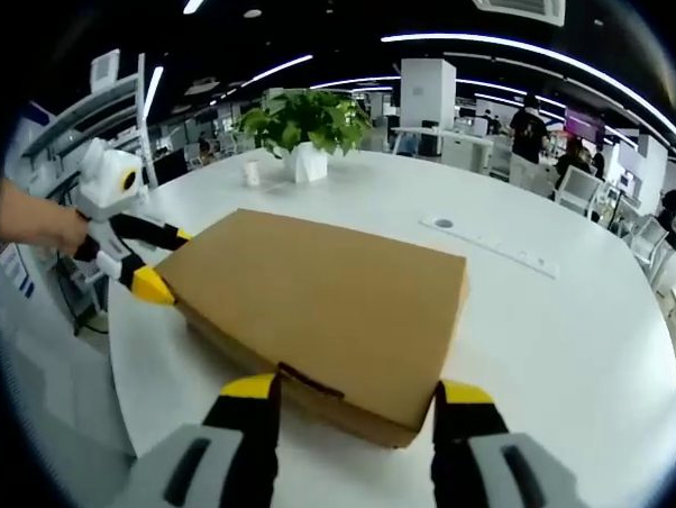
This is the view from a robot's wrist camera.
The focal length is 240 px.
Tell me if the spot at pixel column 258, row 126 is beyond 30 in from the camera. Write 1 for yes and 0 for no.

0

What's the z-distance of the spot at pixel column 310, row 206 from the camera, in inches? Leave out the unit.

21.1

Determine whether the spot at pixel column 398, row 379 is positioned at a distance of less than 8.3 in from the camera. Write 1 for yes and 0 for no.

1

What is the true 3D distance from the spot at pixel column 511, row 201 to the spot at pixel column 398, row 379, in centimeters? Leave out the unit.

71.7

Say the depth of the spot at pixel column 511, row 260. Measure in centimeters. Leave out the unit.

32.7

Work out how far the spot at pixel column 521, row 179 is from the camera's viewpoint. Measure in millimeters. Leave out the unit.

1935

